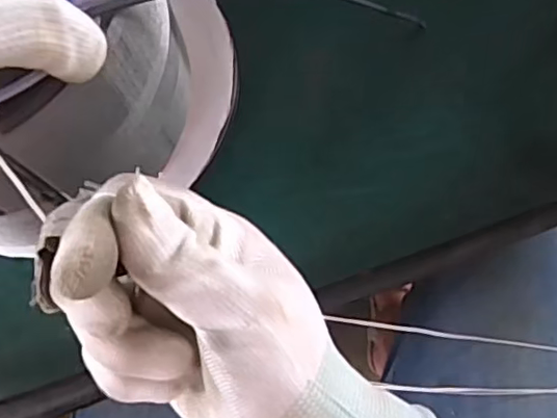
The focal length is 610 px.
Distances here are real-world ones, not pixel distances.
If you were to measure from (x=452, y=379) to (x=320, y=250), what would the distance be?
0.247 m

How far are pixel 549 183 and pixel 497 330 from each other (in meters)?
0.213

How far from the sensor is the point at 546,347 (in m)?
0.487

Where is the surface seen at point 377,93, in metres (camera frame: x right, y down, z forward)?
(0.059, -0.068, 0.359)

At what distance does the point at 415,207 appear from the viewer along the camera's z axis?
1.089ft

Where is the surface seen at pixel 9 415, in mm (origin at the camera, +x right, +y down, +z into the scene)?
(-142, 110, 324)

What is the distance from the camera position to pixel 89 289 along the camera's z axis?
0.184 m

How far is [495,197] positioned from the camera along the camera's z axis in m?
0.330

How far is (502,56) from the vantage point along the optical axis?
14.27 inches

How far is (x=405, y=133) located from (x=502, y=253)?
0.245 m

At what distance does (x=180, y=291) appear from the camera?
19.9 centimetres

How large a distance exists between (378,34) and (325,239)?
0.133 meters

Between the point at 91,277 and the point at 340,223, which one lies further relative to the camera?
the point at 340,223

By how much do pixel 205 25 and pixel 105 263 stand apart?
206mm

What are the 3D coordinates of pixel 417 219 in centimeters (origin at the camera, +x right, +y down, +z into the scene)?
(7.6, 0.6, 32.9)

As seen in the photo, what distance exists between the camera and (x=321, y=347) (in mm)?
213

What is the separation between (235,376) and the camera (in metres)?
0.198

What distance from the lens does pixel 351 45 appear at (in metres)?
0.370
